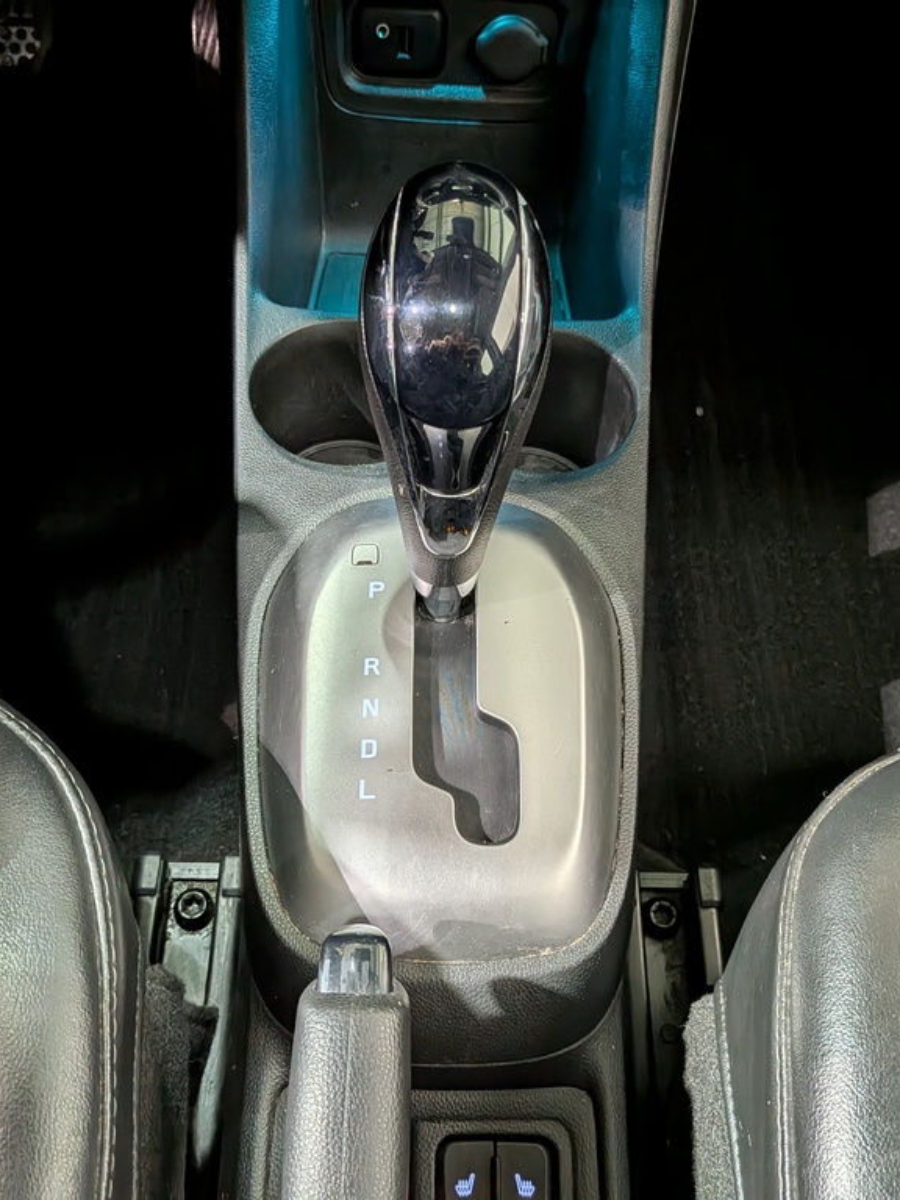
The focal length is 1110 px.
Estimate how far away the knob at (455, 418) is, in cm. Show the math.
Edges: (455, 163), (455, 617)
Physical size ≈ 13.4 cm
Size in pixels = 617 − 163 = 454 px
Distance = focal length × physical size ÷ size in pixels = 1110 × 13.4 ÷ 454 = 32.8 cm
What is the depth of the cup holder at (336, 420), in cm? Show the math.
Edges: (247, 388), (635, 405)
Physical size ≈ 16.1 cm
Size in pixels = √((635 − 247)² + (405 − 388)²) = 388 px
Distance = focal length × physical size ÷ size in pixels = 1110 × 16.1 ÷ 388 = 46.1 cm
